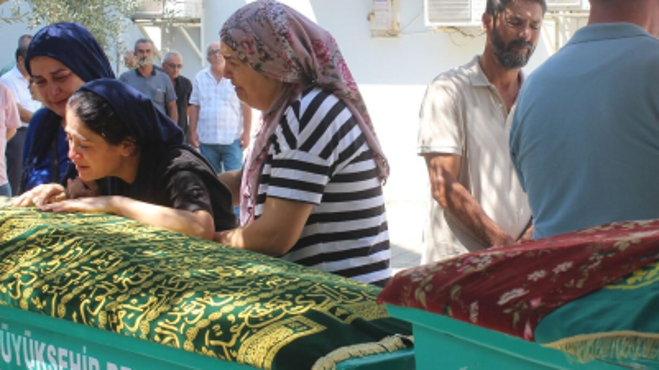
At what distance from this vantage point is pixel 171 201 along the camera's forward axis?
3.11 meters

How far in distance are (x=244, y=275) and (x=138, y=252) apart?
1.02ft

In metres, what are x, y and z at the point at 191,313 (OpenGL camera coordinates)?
(-0.27, -0.25, -2.12)

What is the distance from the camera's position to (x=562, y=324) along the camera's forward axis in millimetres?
1353

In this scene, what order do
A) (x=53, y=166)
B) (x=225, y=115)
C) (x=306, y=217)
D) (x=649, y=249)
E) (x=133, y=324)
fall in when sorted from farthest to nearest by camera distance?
(x=225, y=115) > (x=53, y=166) > (x=306, y=217) > (x=133, y=324) > (x=649, y=249)

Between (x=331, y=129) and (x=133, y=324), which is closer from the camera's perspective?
(x=133, y=324)

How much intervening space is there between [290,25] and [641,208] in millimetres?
1100

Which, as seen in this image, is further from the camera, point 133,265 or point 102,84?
point 102,84

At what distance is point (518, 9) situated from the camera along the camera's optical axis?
383 cm

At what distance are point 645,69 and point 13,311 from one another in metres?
1.60

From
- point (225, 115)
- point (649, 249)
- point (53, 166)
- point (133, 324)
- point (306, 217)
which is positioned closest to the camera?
point (649, 249)

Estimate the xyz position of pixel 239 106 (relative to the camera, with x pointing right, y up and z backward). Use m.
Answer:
(-0.97, 0.85, -11.34)

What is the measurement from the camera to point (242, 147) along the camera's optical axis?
11.7 meters

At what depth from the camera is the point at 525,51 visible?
388 cm

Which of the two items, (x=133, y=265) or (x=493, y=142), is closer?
(x=133, y=265)

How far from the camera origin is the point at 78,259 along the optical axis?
2496 mm

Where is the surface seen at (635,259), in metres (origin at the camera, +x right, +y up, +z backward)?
(0.41, -0.10, -1.41)

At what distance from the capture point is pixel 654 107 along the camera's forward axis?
2300 mm

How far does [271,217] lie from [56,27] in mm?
1362

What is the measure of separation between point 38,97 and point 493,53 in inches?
65.8

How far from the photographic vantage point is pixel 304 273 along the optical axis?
237 cm

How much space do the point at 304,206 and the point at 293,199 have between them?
4cm

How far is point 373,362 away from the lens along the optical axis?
6.08 feet
